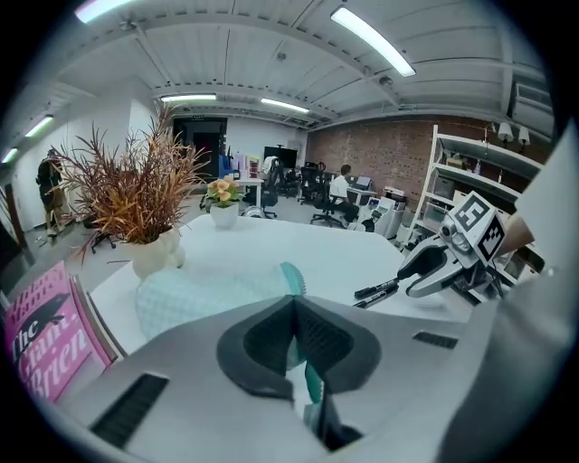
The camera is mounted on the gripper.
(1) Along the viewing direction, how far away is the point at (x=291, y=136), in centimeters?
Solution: About 424 cm
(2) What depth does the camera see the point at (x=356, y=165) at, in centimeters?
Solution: About 304 cm
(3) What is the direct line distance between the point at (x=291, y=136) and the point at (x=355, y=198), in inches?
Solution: About 130 in
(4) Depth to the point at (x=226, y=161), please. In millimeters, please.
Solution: About 1518 mm
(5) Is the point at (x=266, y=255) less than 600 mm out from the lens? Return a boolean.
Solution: True
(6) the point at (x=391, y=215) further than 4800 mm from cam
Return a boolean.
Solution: False
